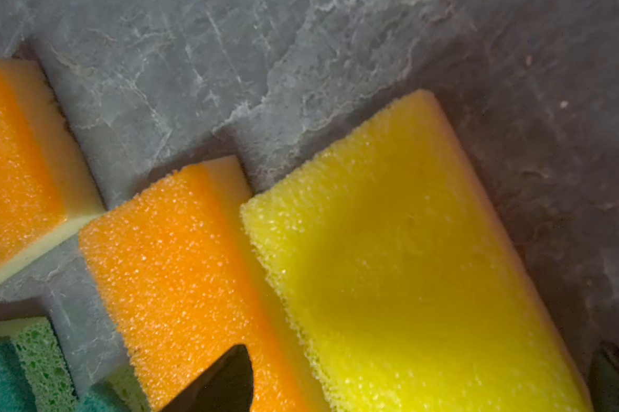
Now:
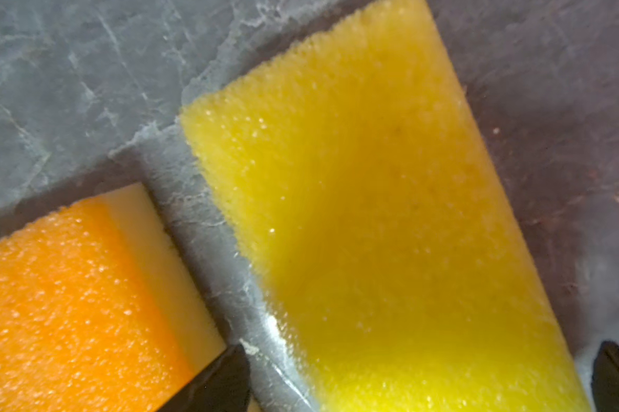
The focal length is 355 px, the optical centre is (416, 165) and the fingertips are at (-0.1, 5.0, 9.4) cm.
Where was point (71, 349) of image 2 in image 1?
[179, 291]
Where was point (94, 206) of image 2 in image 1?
[198, 171]
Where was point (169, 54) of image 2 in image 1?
[258, 41]
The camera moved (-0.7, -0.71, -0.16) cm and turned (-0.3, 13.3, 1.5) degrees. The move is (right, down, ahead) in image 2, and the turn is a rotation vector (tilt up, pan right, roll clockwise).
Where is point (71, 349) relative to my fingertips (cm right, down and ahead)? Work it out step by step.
In image 1: (179, 291)
Lens distortion: small
Without the rotation = (179, 291) rotated by (0.3, -13.3, -1.5) degrees = (40, 325)
Parallax in x = 40 − 71 = -31 px
Pixels from centre = 40 − 416 = -376 px
Depth = (focal length × move right − pixels from centre × move ahead) / parallax = (355 × (-0.7) − (-376) × (-0.16)) / (-31) = (-248.5 − 60.16) / (-31) = -308.66 / (-31) = 10.0 cm
Right of the camera ≈ -9.8 cm
Down from the camera ≈ 4.8 cm
From the fingertips = (right, down, depth) − fingertips = (-9.8, 4.8, 10.0) − (-0.1, 5.0, 9.4) = (-9.7, -0.2, 0.6) cm
Between the fingers? no
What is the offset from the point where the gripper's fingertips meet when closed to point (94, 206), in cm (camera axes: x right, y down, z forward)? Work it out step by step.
In image 1: (198, 171)
Lens distortion: small
Without the rotation = (198, 171) rotated by (0.3, -13.3, -1.5) degrees = (63, 178)
Parallax in x = 63 − 94 = -31 px
Pixels from centre = 63 − 416 = -353 px
Depth = (focal length × move right − pixels from centre × move ahead) / parallax = (355 × (-0.7) − (-353) × (-0.16)) / (-31) = (-248.5 − 56.48) / (-31) = -304.98 / (-31) = 9.8 cm
Right of the camera = (x − centre x) × depth / focal length = (94 − 416) × 9.8 / 355 = -8.9 cm
Down from the camera = (y − centre y) × depth / focal length = (206 − 165) × 9.8 / 355 = 1.1 cm
From the fingertips = (right, down, depth) − fingertips = (-8.9, 1.1, 9.8) − (-0.1, 5.0, 9.4) = (-8.8, -3.9, 0.4) cm
Between the fingers? no
